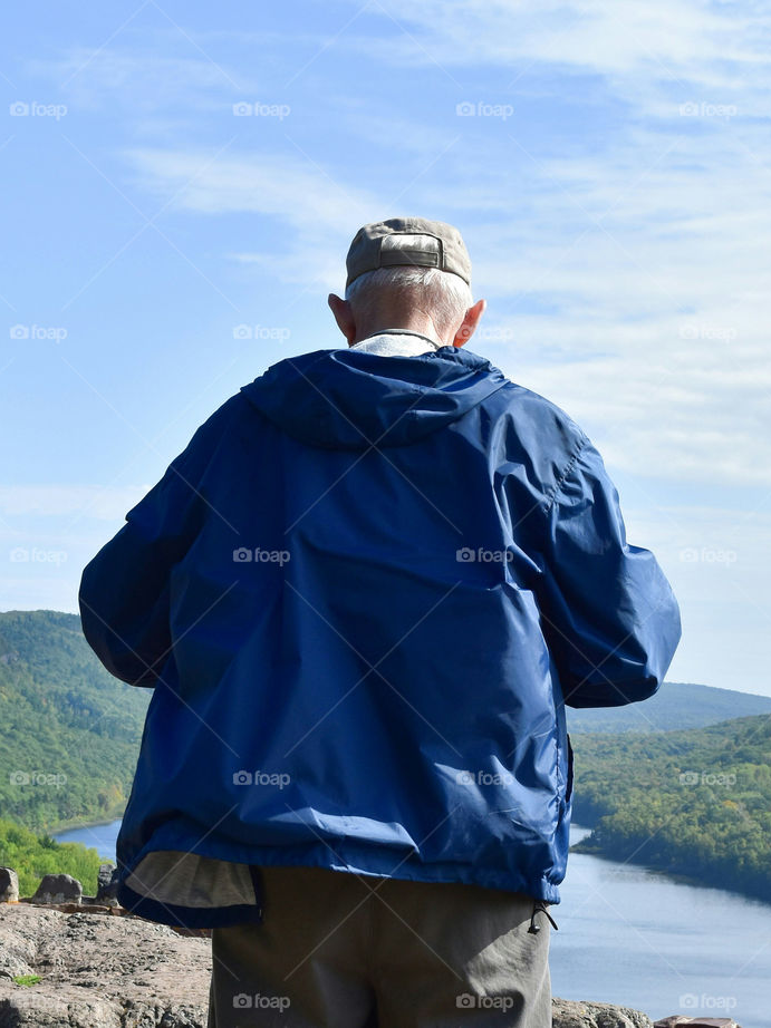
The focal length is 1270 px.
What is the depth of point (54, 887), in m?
5.965
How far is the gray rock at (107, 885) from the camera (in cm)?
580.9
